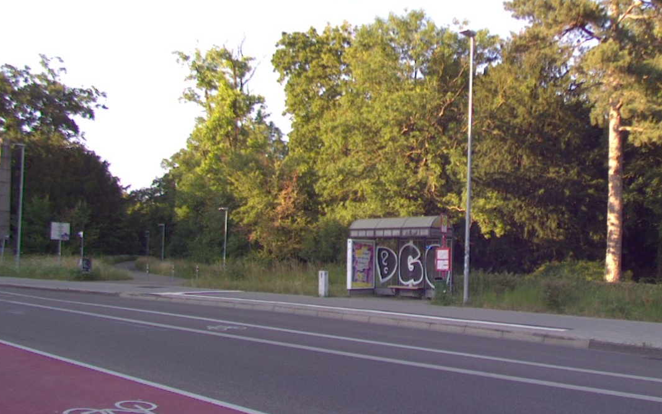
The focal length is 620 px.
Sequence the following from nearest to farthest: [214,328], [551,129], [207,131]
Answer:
[214,328]
[551,129]
[207,131]

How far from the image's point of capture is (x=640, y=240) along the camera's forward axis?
53283mm

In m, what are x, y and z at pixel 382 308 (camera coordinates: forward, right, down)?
(18.73, 1.60, 3.01)

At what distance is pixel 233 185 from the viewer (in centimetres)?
3912

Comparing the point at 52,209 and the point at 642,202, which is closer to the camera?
the point at 642,202

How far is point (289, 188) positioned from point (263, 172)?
16.5 ft

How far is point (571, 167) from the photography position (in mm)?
44160

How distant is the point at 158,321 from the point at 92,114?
2517 inches

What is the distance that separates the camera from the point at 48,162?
208 feet

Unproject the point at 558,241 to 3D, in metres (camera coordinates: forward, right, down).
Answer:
(42.92, 16.50, 2.40)

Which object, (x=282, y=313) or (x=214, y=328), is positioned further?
(x=282, y=313)

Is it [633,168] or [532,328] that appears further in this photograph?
[633,168]

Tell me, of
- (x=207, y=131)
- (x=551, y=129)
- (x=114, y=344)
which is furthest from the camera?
(x=207, y=131)

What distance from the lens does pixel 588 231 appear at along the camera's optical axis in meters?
45.4

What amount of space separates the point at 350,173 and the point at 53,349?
2741 centimetres

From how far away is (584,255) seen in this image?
4363cm

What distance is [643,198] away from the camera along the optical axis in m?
45.6

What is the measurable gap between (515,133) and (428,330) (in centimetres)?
3253

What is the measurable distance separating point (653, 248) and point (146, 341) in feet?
170

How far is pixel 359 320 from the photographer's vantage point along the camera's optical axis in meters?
16.0

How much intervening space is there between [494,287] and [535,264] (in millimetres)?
25251

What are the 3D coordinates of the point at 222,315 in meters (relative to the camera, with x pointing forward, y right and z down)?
(17.78, -2.95, 2.95)

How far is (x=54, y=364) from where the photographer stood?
9.09 metres
